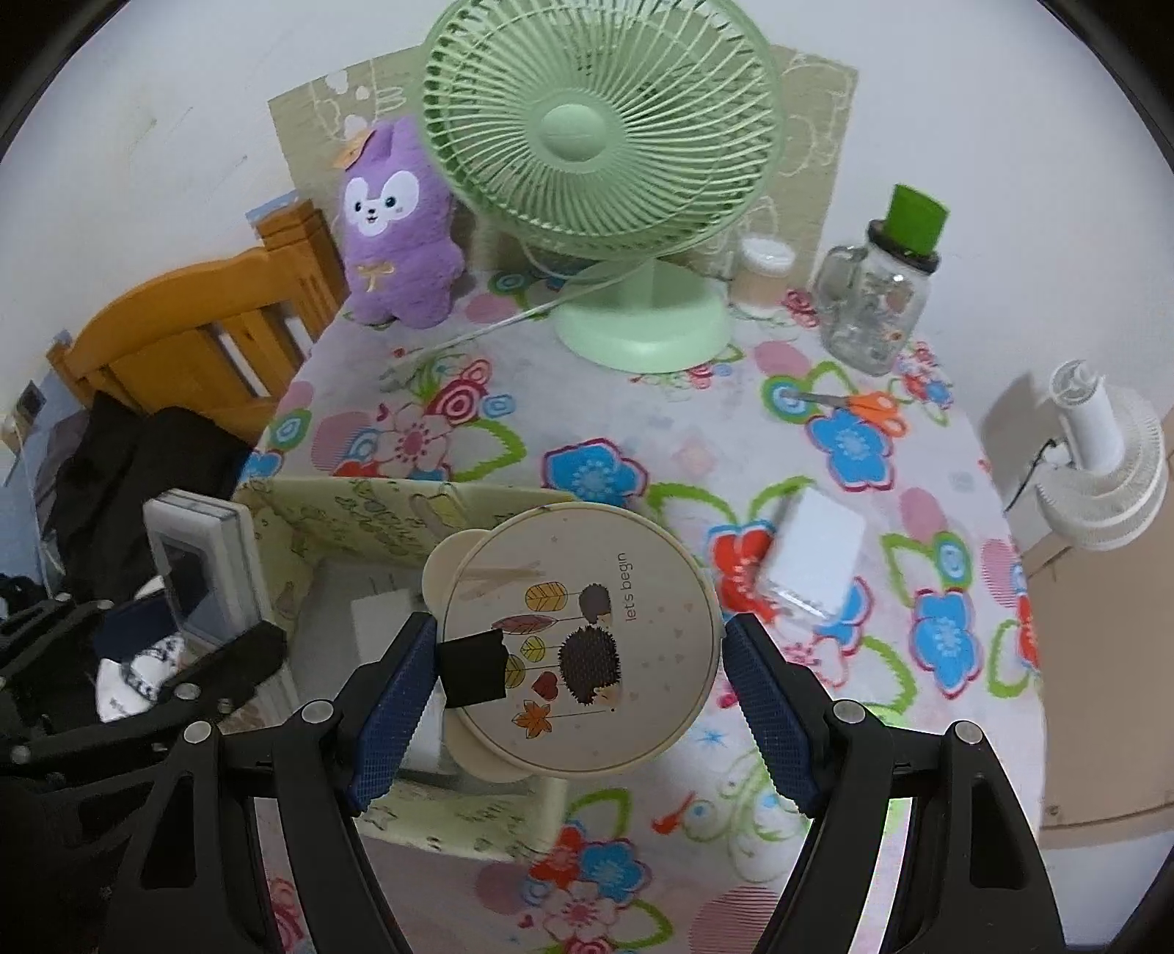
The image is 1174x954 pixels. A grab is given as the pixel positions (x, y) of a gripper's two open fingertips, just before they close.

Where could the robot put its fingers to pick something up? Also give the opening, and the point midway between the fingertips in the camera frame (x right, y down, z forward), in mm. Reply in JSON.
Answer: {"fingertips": [[756, 536], [853, 589]], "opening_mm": 78, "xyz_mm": [146, 40, 268]}

